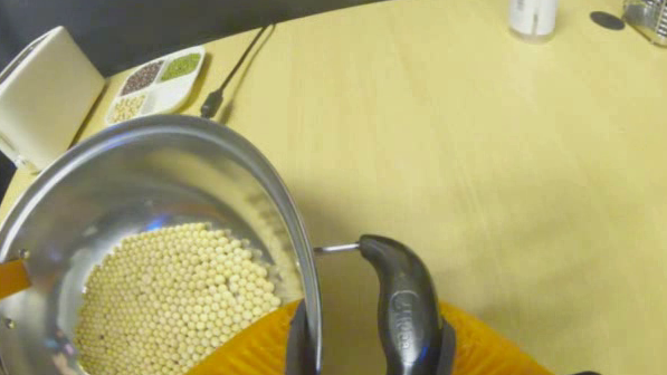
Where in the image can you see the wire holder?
(658,8)

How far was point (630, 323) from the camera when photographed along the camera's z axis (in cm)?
18.2

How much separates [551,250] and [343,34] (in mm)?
408

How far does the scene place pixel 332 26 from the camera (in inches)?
18.96

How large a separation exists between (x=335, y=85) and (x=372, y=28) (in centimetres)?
13.9

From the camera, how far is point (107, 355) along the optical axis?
207 millimetres

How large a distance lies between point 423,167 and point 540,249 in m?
0.129

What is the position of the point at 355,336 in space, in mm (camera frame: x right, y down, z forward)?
(14, 123, 240)

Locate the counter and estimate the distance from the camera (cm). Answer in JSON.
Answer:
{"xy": [537, 164], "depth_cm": 28.0}

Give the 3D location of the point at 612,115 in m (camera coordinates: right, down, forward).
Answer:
(0.287, -0.076, 0.281)

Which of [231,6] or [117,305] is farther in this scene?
[231,6]

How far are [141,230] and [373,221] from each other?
0.625 feet

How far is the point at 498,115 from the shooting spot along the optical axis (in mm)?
320

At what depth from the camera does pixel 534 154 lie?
0.286 metres

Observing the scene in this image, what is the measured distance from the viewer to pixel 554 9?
12.51 inches

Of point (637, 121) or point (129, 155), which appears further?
point (637, 121)

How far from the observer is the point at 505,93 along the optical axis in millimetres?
333

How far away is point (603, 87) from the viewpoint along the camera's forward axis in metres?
0.301

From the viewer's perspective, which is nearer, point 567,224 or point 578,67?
point 567,224
